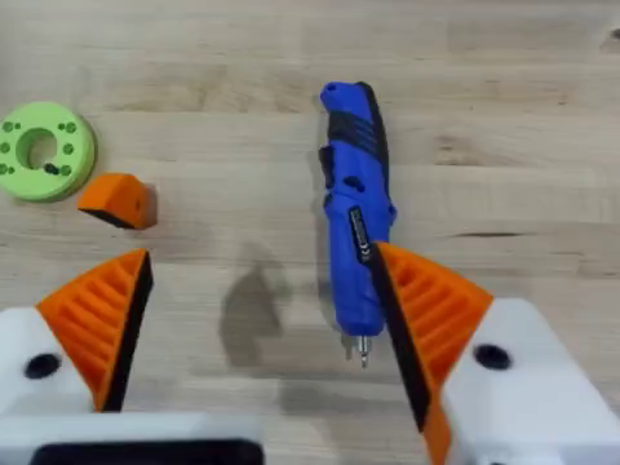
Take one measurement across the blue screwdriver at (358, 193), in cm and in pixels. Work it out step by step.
Real size ≈ 20.0 cm
Endpoints: (348, 82), (371, 336)
Apparent size = √((371 - 348)² + (336 - 82)²) = 255 px
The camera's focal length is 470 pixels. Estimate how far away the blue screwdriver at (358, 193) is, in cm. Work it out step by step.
Depth = focal length · real size / apparent size = 470 · 20.0 / 255 = 36.9 cm
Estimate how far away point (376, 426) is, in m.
0.37
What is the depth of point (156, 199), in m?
0.41
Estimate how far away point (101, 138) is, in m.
0.43
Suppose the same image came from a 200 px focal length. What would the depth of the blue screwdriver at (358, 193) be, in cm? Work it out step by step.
Depth = focal length · real size / apparent size = 200 · 20.0 / 255 = 15.7 cm
